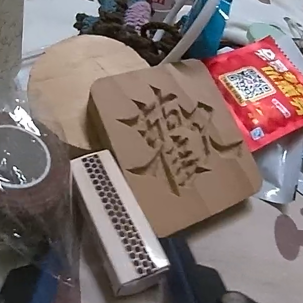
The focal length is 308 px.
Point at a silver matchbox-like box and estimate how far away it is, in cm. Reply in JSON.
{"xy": [119, 222], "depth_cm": 10.6}
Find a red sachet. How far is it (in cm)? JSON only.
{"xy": [268, 92], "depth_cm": 14.9}
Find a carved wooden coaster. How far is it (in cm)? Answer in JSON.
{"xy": [173, 147], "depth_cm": 13.2}
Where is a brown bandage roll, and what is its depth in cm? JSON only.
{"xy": [6, 172], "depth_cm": 9.3}
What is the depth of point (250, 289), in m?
0.111
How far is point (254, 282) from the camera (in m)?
0.113
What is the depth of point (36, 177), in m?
0.095
